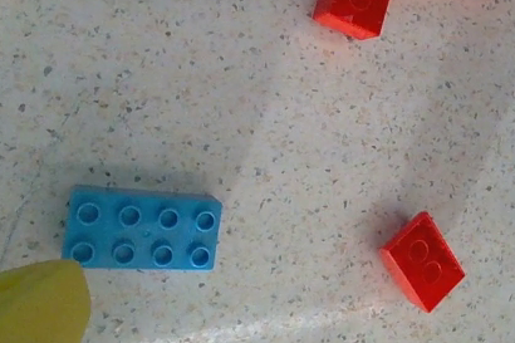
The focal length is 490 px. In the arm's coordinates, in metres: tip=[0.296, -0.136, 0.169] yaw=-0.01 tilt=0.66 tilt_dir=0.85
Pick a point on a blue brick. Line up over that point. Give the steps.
Blue brick: at (118, 228)
Going straight down, the gripper lands at: (182, 184)
Gap right in the image ~ -0.030 m
Gap up in the image ~ -0.015 m
Image right, in the arm's axes = (cos(yaw), sin(yaw)) = (cos(-0.01), sin(-0.01)) = (1.000, -0.010)
Image up, in the arm's axes = (-sin(yaw), cos(yaw)) = (0.010, 1.000)
Move = gap right * image right + gap up * image up = -0.030 * (1.000, -0.010) + (-0.015) * (0.010, 1.000) = (-0.030, -0.015) m
Goal = tip + move = (0.296, -0.136) + (-0.030, -0.015) = (0.266, -0.151) m
Length of the move = sqrt((-0.030)**2 + (-0.015)**2) = 0.034 m
Lined up to begin with (within 0.02 m)? 0.034 >= 0.02, so no
